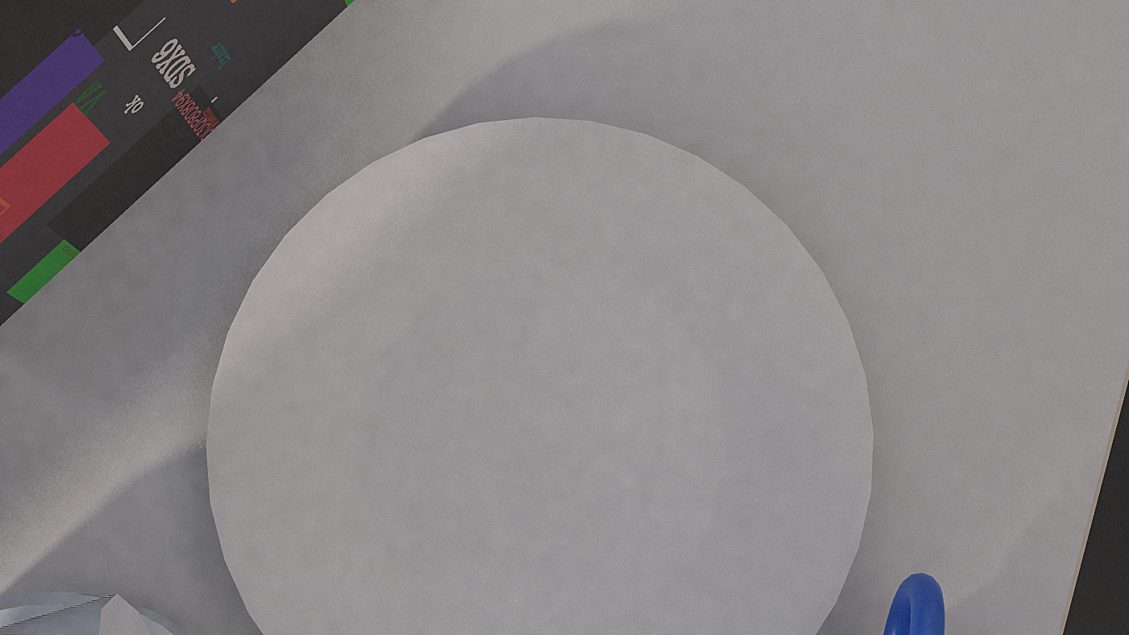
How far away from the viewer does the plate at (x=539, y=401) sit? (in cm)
61.6
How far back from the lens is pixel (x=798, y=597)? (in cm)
59.1
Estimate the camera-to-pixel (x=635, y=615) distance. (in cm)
60.3
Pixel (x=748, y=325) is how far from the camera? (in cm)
61.3
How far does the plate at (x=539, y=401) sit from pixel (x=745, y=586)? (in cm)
9.1
